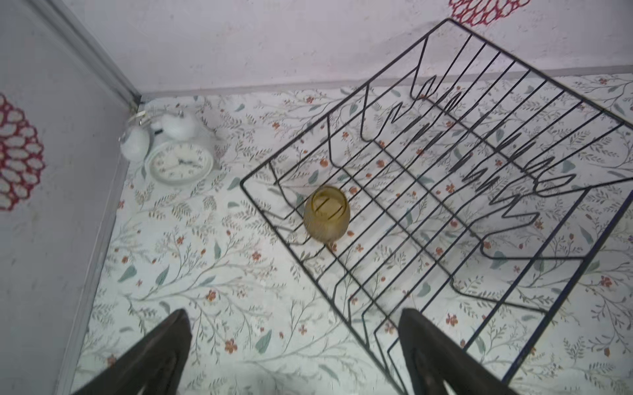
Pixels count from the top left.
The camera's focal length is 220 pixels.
Q1. Could you check whether the dish rack at (x=456, y=165) is right or left of the gripper in this image?
A1. right

Q2. which way does the amber tumbler at (x=326, y=213) need to move to get to the dish rack at (x=456, y=165)? left or right?
A2. right

